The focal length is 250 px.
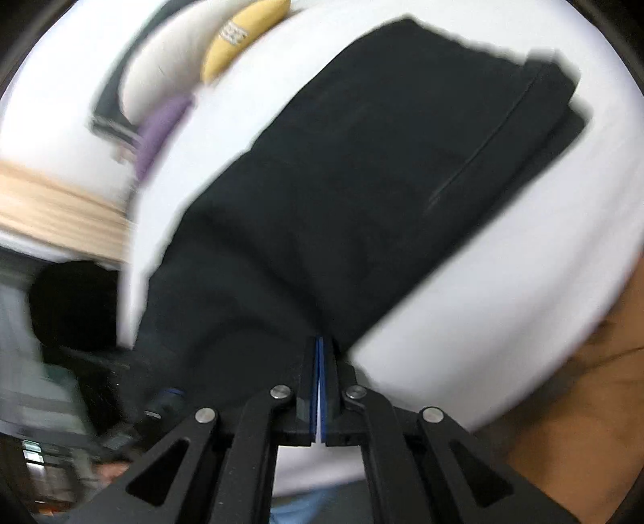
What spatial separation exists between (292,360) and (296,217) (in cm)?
9.7

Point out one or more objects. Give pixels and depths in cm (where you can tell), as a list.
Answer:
- white bed (502, 291): 10.1 cm
- pillows (241, 35)

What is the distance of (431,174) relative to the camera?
0.406ft

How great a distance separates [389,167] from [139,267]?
577 mm

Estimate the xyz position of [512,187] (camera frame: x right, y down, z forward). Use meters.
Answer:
(0.109, -0.052, 0.103)

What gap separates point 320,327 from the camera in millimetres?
148

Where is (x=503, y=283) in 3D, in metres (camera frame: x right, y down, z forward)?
(0.094, 0.002, 0.102)

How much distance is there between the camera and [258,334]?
0.548 ft

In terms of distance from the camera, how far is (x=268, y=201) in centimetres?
18.7

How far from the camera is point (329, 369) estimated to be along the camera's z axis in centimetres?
10.0

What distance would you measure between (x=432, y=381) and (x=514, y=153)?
136mm

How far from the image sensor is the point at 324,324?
148 millimetres

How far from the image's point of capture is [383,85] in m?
0.148

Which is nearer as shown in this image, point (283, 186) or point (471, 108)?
point (471, 108)

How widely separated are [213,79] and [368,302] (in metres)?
0.830

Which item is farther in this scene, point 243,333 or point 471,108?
point 243,333

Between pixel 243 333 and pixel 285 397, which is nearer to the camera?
pixel 285 397

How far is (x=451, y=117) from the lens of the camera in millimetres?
118
